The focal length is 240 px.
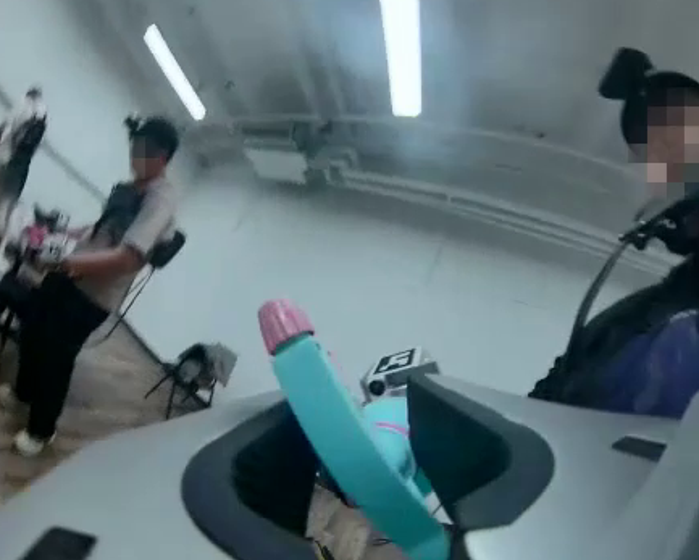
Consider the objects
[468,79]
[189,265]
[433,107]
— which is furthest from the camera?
[189,265]

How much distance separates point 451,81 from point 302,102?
185.6 centimetres

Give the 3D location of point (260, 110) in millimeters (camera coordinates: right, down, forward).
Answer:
(-1353, -2465, 3013)

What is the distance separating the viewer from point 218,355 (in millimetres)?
2083

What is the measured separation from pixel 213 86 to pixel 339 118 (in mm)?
2266

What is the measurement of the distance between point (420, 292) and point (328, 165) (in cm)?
179.0

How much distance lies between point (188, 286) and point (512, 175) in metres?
4.709

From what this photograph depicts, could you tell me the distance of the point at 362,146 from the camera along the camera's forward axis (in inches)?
109.19

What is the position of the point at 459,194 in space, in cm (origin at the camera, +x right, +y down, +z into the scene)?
(106.1, -82.1, 212.7)

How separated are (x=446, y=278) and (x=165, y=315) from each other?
382.3cm

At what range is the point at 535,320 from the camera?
2125 millimetres

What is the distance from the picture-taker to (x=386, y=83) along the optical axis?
212.8 centimetres

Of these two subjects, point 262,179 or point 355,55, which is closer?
point 355,55

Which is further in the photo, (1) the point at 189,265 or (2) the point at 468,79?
(1) the point at 189,265

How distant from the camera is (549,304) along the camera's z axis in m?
2.131

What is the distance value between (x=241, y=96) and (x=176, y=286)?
2966 millimetres

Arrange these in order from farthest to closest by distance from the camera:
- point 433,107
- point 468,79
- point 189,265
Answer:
point 189,265, point 433,107, point 468,79

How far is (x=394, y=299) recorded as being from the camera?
8.385 feet

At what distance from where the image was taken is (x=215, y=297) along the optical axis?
3.066m

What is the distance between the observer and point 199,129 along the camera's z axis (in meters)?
3.523

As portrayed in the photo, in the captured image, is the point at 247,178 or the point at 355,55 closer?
the point at 355,55

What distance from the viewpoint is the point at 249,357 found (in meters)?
2.676

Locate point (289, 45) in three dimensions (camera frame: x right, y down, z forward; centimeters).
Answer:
(-65.1, -233.6, 180.2)
